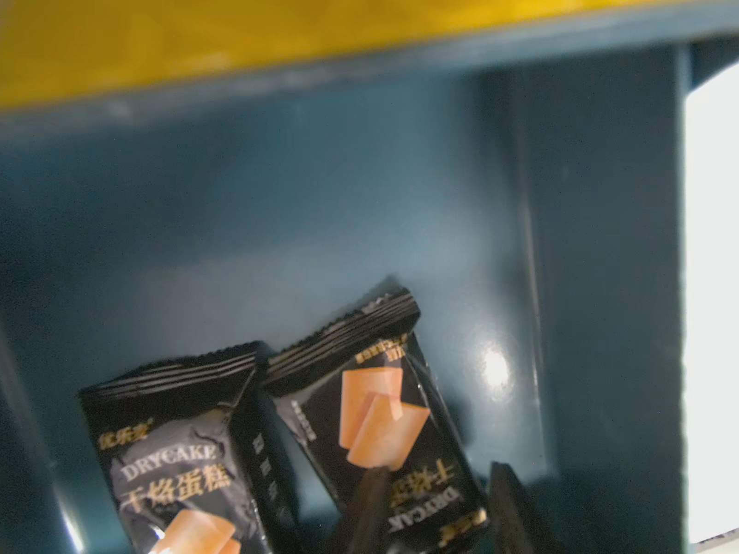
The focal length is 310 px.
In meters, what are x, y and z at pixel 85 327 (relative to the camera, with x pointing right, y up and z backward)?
(-0.091, -0.016, -0.114)

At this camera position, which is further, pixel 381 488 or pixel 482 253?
pixel 482 253

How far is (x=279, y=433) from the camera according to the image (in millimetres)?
113

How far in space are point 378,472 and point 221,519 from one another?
0.053 meters

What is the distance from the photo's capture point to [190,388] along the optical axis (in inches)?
4.14

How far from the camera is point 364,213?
106 mm

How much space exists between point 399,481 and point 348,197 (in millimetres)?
87

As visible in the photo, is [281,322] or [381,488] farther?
[281,322]

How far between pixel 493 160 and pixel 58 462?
175mm

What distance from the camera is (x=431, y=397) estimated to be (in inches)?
3.86

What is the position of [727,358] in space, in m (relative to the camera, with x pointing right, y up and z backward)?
(0.159, -0.034, -0.117)

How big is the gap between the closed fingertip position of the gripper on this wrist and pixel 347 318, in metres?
0.045

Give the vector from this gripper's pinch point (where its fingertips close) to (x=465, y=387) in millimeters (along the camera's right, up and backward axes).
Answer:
(23, 14, -16)

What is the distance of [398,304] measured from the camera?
4.06 inches

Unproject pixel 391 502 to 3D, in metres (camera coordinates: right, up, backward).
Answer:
(0.007, -0.064, -0.093)

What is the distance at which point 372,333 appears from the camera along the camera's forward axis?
101 mm

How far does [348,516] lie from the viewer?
68mm

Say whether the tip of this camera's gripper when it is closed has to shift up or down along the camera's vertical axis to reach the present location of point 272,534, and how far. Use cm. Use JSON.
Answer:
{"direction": "down", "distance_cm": 2.4}

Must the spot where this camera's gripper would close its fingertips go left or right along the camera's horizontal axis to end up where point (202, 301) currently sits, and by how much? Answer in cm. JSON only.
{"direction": "left", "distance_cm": 6.7}

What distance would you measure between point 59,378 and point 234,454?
0.066m

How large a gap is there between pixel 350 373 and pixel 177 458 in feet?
0.185

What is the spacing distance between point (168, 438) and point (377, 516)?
69 millimetres

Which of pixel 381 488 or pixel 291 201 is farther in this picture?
pixel 291 201

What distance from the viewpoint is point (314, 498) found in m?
0.115

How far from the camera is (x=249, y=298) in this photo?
0.110 metres
